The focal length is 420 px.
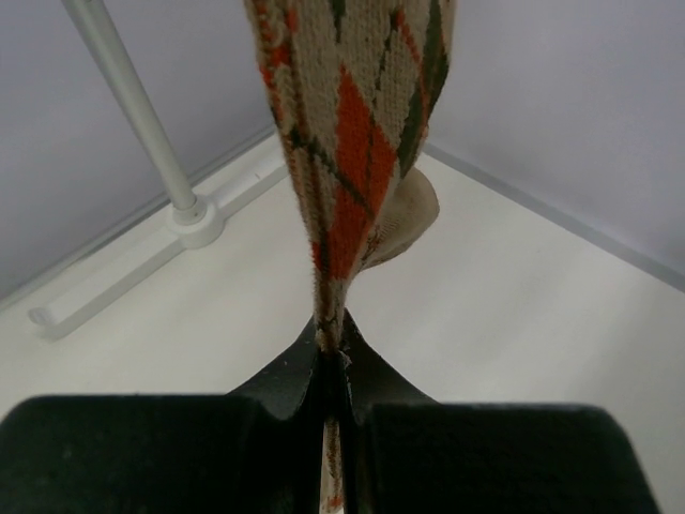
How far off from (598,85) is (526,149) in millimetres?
101

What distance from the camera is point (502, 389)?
0.35m

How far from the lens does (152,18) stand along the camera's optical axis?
44.4cm

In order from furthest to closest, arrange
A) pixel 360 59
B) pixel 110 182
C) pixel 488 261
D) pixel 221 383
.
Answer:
1. pixel 110 182
2. pixel 488 261
3. pixel 221 383
4. pixel 360 59

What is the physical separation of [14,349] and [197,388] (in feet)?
0.63

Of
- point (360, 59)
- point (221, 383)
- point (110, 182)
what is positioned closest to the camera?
point (360, 59)

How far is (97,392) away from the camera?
367mm

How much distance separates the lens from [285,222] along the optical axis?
0.47 m

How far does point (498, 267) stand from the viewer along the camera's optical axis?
420 millimetres

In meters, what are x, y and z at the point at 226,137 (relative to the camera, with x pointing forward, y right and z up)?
(0.601, -0.167, 0.176)

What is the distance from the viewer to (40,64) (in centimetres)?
39.4

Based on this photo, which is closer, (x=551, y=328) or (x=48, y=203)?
(x=551, y=328)

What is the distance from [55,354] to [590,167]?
0.55 meters

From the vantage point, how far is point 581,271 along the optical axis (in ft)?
1.35

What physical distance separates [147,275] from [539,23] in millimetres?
450

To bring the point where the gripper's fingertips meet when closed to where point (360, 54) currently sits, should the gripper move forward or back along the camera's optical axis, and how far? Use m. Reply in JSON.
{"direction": "back", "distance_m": 0.089}

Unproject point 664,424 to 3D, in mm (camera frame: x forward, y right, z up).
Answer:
(325, 252, -129)

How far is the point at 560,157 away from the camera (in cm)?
43.8

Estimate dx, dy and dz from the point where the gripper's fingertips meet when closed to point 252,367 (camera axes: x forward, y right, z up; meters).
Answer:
(0.224, -0.077, -0.075)

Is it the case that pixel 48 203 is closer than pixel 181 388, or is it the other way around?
pixel 181 388

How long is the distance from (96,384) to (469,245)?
0.38m

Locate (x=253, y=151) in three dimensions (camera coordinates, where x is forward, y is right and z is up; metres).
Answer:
(0.541, -0.115, 0.141)

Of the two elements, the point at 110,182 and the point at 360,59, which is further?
the point at 110,182

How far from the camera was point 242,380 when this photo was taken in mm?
367

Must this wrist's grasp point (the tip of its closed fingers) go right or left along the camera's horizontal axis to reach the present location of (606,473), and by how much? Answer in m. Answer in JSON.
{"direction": "right", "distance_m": 0.023}

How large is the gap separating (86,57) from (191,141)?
0.16m

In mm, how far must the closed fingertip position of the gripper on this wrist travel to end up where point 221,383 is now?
255
